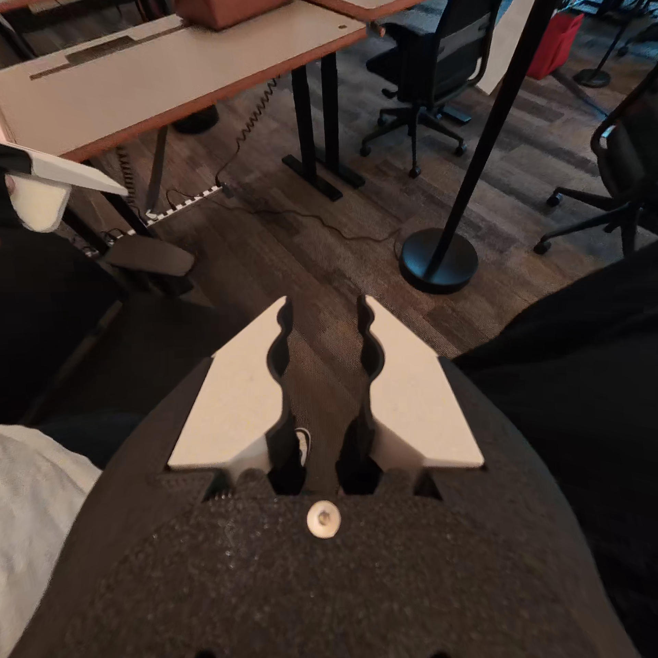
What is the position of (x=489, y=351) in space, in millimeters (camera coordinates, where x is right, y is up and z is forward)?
(273, -39, 469)

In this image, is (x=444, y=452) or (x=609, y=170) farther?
(x=609, y=170)

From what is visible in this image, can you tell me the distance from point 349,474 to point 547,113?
279.8cm

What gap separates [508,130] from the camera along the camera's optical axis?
194.4cm

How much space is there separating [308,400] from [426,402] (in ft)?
3.728

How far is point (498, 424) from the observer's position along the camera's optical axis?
7.1cm

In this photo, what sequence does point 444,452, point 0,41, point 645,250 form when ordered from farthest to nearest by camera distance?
point 0,41 → point 645,250 → point 444,452

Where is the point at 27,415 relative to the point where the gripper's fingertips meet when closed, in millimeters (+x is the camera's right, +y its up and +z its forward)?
(-768, -236, 552)

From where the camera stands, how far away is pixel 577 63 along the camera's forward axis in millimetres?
2292

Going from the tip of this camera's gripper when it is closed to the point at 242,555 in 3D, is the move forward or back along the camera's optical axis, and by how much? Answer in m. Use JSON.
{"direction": "back", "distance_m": 0.107}

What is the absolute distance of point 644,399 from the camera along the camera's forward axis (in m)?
0.178

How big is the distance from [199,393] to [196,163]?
2413 millimetres

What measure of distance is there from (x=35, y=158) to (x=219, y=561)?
0.974 ft

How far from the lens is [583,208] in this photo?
156.7 cm

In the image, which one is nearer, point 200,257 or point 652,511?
point 652,511

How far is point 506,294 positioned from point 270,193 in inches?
59.07

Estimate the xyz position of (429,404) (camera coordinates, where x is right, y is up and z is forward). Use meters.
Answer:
(0.028, -0.021, 0.076)

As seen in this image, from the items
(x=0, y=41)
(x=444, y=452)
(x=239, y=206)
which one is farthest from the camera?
(x=0, y=41)

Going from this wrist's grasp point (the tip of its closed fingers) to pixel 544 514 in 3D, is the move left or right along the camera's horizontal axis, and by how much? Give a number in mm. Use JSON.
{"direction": "right", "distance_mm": 43}

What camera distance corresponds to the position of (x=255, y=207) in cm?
173.4

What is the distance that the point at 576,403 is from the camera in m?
0.208

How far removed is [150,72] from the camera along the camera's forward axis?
3.142 ft

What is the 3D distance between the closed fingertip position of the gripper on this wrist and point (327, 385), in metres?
1.076

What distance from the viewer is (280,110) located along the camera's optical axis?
2.232 metres

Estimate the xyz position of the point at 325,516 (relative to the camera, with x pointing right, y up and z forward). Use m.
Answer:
(-0.001, -0.035, 0.052)

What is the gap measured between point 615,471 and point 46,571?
0.395m

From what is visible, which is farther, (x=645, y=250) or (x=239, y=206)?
(x=239, y=206)
